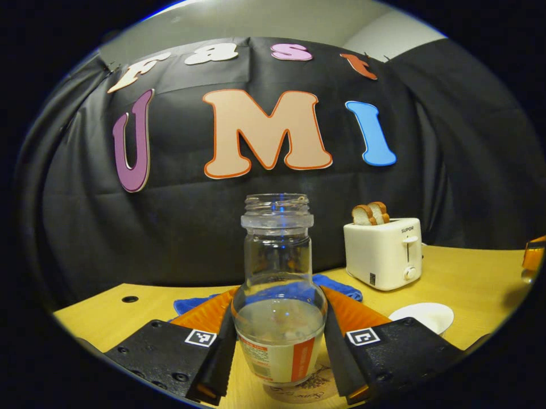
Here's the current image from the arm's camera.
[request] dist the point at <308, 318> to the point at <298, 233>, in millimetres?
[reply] 55 millimetres
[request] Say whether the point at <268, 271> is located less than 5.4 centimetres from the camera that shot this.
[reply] no
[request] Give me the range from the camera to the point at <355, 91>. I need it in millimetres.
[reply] 510 millimetres
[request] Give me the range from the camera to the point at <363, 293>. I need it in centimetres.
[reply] 31.1 centimetres
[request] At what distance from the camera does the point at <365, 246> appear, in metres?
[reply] 0.346 metres
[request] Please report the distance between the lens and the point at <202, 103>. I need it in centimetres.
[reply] 41.4 centimetres
